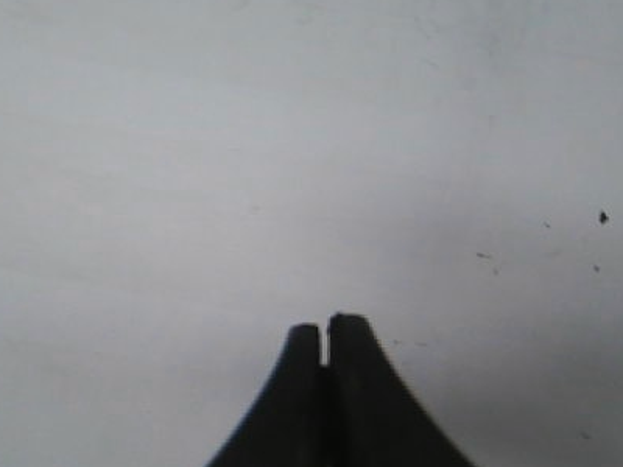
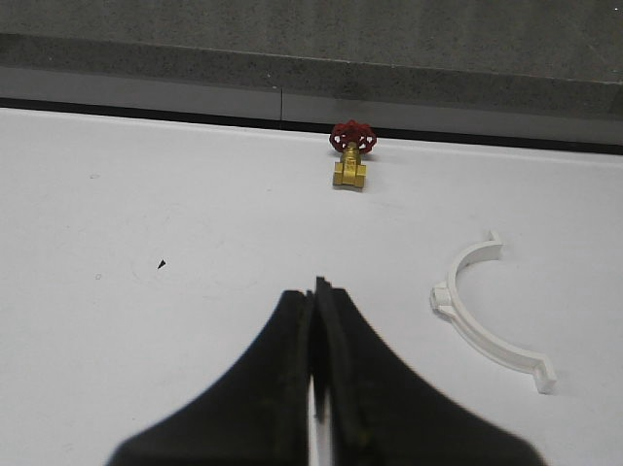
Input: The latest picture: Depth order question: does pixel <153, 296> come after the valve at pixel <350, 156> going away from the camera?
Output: no
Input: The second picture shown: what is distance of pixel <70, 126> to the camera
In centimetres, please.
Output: 56.8
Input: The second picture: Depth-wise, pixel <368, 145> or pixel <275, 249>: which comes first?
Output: pixel <275, 249>
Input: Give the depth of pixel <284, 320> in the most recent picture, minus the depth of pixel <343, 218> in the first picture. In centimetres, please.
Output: -25.0
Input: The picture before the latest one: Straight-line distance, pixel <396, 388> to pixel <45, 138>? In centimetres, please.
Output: 30.0
